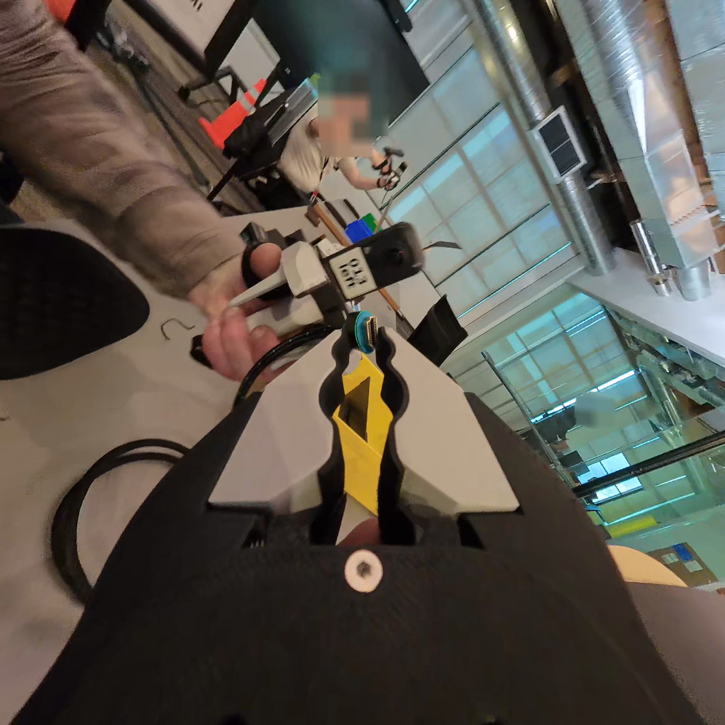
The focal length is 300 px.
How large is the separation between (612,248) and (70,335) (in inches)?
215.82

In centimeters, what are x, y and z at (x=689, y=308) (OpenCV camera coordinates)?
(325.3, -53.9, 302.7)

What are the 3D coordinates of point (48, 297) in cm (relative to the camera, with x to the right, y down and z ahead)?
(-28.2, -5.8, 27.3)

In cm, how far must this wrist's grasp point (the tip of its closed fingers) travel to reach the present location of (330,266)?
14.6

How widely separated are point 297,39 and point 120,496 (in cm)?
395.4

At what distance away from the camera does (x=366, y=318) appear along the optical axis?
14.0cm

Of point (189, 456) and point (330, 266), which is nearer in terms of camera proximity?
point (189, 456)

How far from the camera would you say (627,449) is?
482.8 centimetres

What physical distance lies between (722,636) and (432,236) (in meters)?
5.190

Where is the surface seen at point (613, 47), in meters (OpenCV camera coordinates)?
(1.771, -2.224, 2.146)

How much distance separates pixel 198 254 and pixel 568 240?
230.79 inches

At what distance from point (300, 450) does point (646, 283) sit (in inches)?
197.12

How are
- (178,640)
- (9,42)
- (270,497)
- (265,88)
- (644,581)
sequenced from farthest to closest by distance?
(265,88)
(644,581)
(9,42)
(270,497)
(178,640)

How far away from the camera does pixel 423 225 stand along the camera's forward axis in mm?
4772

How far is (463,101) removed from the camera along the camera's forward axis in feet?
13.194

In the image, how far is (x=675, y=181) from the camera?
8.187ft

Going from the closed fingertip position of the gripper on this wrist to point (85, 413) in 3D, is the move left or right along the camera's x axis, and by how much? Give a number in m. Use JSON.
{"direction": "left", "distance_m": 0.240}

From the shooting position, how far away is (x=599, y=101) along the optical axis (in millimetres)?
2469

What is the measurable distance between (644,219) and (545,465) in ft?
13.451

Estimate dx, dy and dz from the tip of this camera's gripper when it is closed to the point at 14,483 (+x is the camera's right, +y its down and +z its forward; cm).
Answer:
(-23.8, 9.7, 5.5)

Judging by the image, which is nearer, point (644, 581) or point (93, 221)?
point (93, 221)

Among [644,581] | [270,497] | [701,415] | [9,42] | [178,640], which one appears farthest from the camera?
[701,415]

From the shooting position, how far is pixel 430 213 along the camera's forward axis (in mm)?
4719

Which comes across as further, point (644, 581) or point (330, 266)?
point (644, 581)

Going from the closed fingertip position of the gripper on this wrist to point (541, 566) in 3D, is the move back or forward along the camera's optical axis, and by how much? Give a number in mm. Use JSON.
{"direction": "back", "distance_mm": 98}

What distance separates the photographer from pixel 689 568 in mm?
3797

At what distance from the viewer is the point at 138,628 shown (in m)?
0.043
